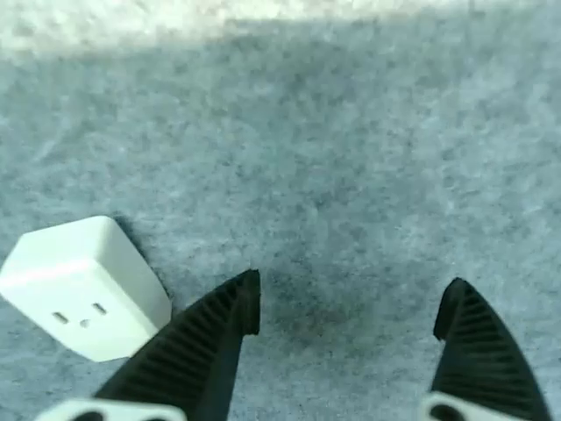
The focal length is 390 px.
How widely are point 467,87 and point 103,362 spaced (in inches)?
6.30

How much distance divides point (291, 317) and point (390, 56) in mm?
99

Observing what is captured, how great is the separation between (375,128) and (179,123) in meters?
0.054

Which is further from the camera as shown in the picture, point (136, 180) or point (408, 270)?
point (408, 270)

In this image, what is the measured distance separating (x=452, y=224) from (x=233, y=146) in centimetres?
7.7

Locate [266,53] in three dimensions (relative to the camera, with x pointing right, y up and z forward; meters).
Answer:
(-0.006, 0.039, 0.098)

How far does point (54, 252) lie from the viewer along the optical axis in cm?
11.3

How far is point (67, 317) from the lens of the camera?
12.0cm

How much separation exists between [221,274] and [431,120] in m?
0.084

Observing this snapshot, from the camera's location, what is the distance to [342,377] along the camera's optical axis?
0.579ft

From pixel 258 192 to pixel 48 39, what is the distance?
0.065m

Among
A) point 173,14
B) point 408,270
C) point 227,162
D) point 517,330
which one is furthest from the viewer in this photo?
point 517,330

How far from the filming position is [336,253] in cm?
13.6

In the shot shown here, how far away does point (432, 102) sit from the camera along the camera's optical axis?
10.7 centimetres

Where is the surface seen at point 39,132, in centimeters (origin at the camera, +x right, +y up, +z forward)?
(-6.7, 2.1, 10.6)

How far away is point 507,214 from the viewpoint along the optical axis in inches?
5.18

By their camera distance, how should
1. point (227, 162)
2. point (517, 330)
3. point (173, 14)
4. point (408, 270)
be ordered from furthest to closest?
point (517, 330) → point (408, 270) → point (227, 162) → point (173, 14)

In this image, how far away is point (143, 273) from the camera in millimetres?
129

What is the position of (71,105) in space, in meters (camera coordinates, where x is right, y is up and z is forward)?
(-0.056, 0.027, 0.102)

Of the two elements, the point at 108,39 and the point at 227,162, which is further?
the point at 227,162

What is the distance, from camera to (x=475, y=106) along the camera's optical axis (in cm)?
10.8

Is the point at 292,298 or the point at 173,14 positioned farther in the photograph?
the point at 292,298

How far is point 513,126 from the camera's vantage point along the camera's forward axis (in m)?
0.114
